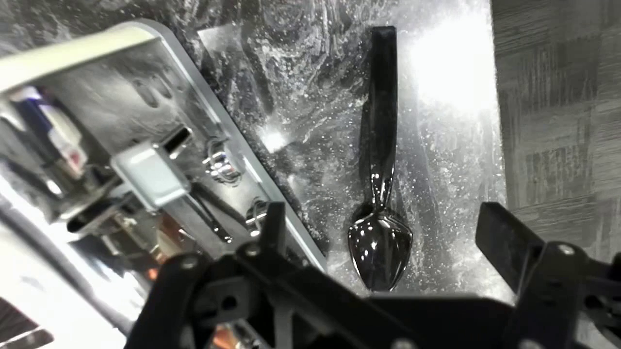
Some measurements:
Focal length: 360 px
What distance is there between the pale lever located at (151, 175) and the point at (577, 75) (cm)? Don't use digits.
One hundred sixty centimetres
Report the depth value at the black spoon located at (382, 159). In cm, please. Don't use digits.
Twenty-nine centimetres
Please compute the straight-line distance between the black spoon located at (382, 159) and the point at (434, 217). In cm, please. Don't use digits.
Nine centimetres
Roughly how much farther back than the pale lever located at (151, 175) is the point at (126, 92) (cm)? Don't use digits.
Three centimetres
What distance is the point at (434, 217) from the camera at (cm)? Don't use digits.
Thirty-three centimetres
Need to know the nearer one: the point at (577, 75) or the point at (402, 169).
The point at (402, 169)
More than 30 centimetres between the camera and the point at (499, 210)? (Y/N)
N
